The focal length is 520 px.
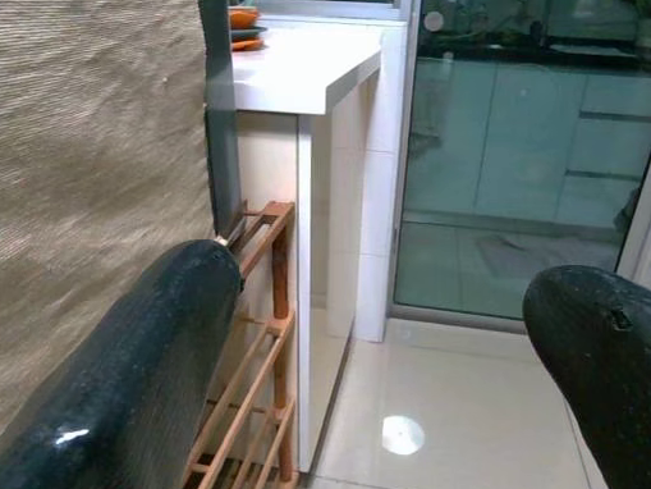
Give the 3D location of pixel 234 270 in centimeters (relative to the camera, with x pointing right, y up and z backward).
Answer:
(-1.9, -0.5, -11.1)

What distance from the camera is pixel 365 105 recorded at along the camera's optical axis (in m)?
0.962

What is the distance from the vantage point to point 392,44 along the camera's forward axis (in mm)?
982

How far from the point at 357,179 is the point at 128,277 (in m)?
0.680

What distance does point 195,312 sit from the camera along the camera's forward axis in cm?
7.6

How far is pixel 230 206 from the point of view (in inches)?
20.99

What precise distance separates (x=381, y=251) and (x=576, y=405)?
1012 millimetres

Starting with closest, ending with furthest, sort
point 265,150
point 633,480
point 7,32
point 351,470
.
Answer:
point 633,480 → point 7,32 → point 265,150 → point 351,470

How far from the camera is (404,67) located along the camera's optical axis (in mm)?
999

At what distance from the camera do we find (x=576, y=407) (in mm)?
87

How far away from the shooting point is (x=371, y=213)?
3.496 ft

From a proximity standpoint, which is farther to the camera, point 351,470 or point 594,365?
point 351,470

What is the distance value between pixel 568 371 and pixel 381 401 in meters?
1.039

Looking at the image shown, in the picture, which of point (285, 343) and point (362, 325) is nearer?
point (285, 343)

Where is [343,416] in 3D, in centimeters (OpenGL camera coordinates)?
(3.6, -34.5, -104.6)

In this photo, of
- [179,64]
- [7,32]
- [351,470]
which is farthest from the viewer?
[351,470]

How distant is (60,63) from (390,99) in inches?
31.61

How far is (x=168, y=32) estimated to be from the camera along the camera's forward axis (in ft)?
1.204

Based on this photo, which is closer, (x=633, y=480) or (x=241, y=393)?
(x=633, y=480)

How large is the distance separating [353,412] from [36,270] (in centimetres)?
87.3

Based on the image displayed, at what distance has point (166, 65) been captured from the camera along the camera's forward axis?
0.372 meters

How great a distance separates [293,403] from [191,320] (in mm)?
793

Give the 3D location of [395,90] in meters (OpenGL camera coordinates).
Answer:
(0.138, 0.303, -1.001)
